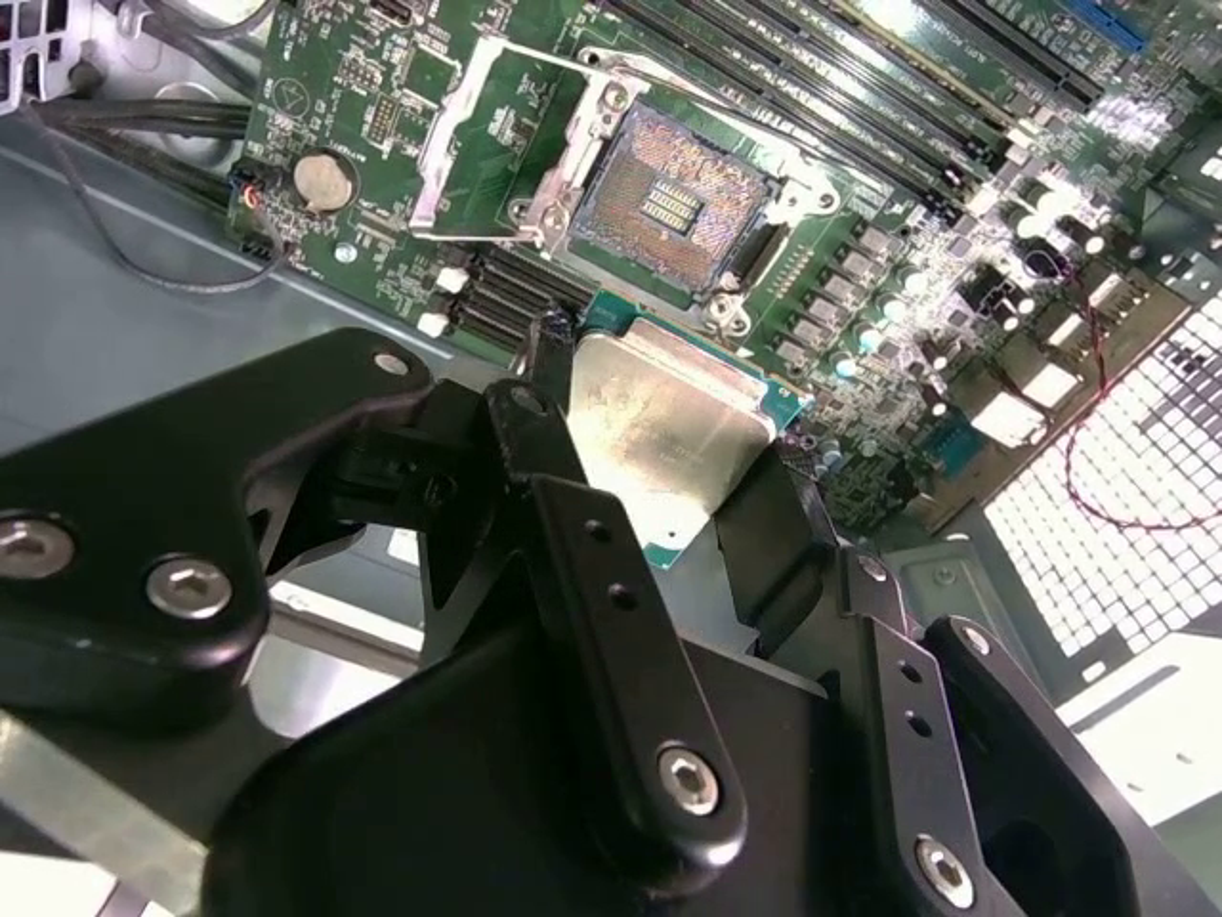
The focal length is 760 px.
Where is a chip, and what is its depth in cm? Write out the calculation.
Location: (673, 201)
Opposite edges: (602, 168), (742, 238)
Apparent size = √((742 - 602)² + (238 - 168)²) = 157 px
Actual size ≈ 5.6 cm
Distance = focal length · actual size / apparent size = 760 · 5.6 / 157 = 27.1 cm
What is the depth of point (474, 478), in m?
0.107
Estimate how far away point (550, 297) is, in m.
0.291
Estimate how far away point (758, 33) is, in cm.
23.6
